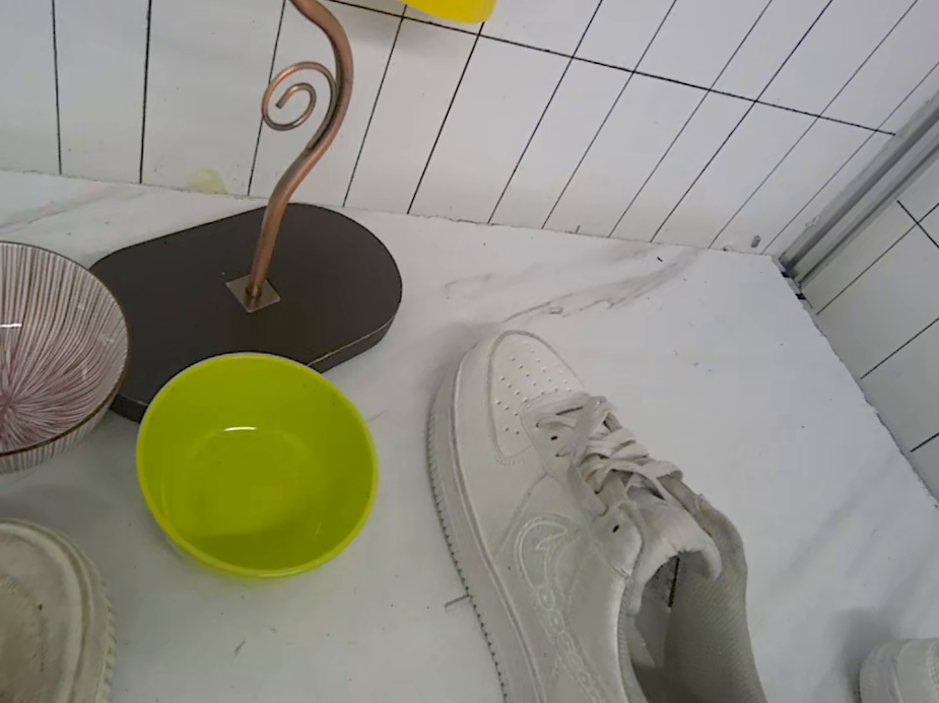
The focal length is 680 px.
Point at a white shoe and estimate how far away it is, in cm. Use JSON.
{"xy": [602, 567], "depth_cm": 28.6}
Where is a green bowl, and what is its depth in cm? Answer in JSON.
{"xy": [257, 449], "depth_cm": 36.5}
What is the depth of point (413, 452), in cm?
41.2
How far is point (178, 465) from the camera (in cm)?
33.6
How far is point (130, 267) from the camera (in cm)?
39.3
